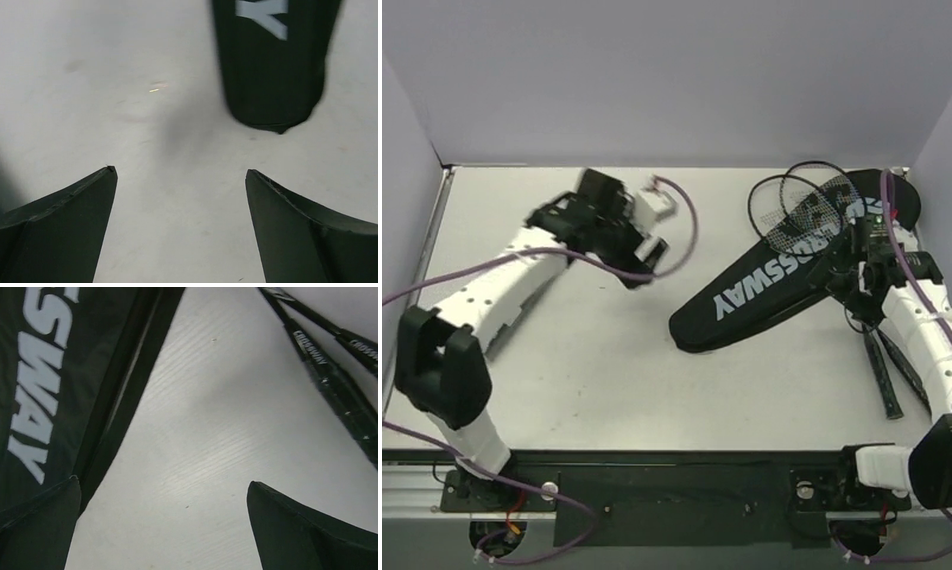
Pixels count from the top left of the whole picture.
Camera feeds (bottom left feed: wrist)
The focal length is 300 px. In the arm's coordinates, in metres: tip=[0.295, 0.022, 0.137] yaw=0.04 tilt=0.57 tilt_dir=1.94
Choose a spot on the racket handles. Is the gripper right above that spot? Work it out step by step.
Racket handles: pixel (359, 403)
Spot straight below the gripper: (194, 422)
Gap right in the picture: about 0.131 m
Gap up in the picture: about 0.027 m
Picture right, in the arm's axes = (cos(yaw), sin(yaw)) = (cos(0.04), sin(0.04)) = (0.999, 0.040)
Picture up, in the arm's axes = (-sin(yaw), cos(yaw)) = (-0.040, 0.999)
Move = gap right * picture right + gap up * picture up = 0.131 * (0.999, 0.040) + 0.027 * (-0.040, 0.999) = (0.130, 0.032) m
Target = tip + move = (0.295, 0.022) + (0.130, 0.032) = (0.425, 0.054) m
Distance to move = sqrt(0.130^2 + 0.032^2) = 0.134 m
Lined up (within 0.02 m)? 0.134 >= 0.02, so no
